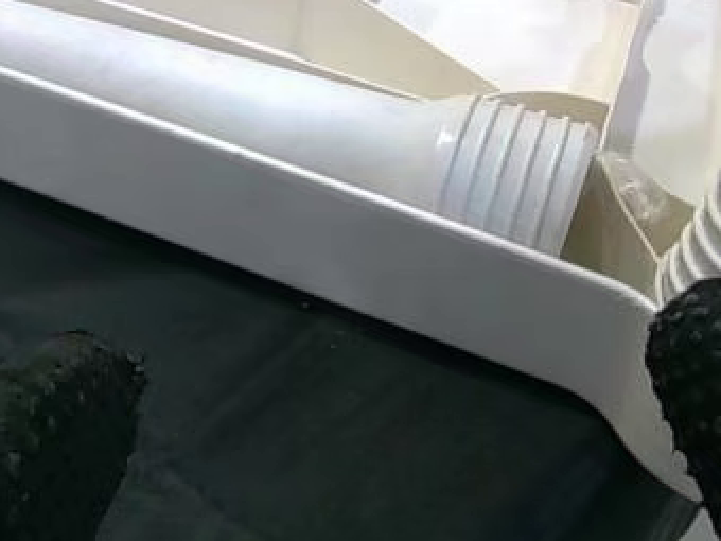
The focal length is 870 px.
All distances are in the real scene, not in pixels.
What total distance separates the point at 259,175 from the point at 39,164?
6.6cm

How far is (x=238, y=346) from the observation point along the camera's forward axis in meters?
0.205

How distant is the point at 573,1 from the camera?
1.349ft

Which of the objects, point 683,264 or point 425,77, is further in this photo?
point 425,77

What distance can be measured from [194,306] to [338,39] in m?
0.107

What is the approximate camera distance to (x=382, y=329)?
0.217 m

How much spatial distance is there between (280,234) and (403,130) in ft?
0.127

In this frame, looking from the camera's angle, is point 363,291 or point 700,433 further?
point 363,291

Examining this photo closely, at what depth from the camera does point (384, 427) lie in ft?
0.633

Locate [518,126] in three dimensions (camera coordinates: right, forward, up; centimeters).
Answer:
(3.7, 20.8, 3.4)

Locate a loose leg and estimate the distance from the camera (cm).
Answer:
(183,98), 22.0 cm

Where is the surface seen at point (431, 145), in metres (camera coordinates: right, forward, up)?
(0.017, 0.206, 0.029)

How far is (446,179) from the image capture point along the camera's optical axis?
0.204 meters

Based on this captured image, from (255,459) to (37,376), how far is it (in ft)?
0.351

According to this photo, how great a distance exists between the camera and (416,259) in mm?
201

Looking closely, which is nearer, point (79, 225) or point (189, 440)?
point (189, 440)

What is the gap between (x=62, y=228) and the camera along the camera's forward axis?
0.229 metres

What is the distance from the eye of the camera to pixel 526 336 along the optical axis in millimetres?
201
